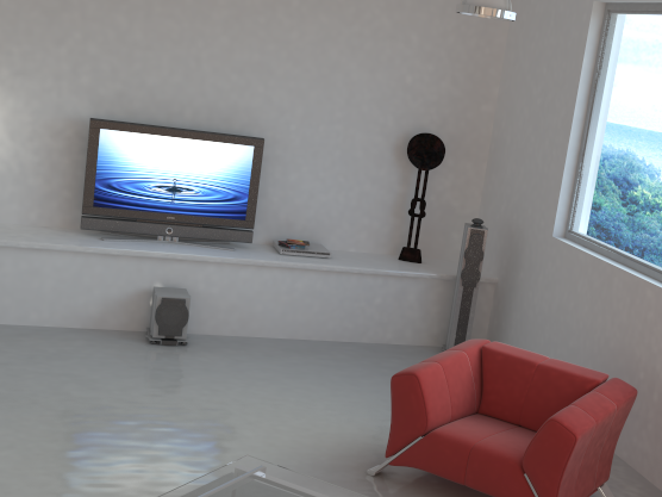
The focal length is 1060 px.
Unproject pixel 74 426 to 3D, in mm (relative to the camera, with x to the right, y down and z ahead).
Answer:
(-1497, 1042, 6337)

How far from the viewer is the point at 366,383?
781cm

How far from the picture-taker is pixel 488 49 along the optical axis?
9.23m

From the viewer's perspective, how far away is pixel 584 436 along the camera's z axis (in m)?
5.43

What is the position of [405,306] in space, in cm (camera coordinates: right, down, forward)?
(63, 49, 890)

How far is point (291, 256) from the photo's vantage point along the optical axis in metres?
8.74

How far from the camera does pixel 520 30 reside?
29.4 ft

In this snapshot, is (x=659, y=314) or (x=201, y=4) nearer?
(x=659, y=314)

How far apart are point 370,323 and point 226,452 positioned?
2865mm

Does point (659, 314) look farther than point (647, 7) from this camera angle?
No

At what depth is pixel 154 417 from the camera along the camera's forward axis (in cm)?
662

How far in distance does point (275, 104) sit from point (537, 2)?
92.0 inches

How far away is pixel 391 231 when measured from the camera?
9.37 m

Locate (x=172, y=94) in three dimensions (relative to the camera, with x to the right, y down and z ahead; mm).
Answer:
(-1269, -1234, 8657)

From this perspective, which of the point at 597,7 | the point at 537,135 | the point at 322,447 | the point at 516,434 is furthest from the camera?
the point at 537,135

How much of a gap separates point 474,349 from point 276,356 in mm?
2202

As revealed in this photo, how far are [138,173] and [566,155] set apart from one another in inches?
132

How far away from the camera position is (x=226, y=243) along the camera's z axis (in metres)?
8.93

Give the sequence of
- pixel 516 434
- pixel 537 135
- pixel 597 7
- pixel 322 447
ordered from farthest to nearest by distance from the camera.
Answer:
pixel 537 135
pixel 597 7
pixel 322 447
pixel 516 434

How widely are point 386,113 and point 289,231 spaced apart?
4.31 ft

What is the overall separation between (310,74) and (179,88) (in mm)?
1083

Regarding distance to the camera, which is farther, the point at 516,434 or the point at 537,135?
the point at 537,135

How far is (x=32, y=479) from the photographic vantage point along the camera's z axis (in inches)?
219
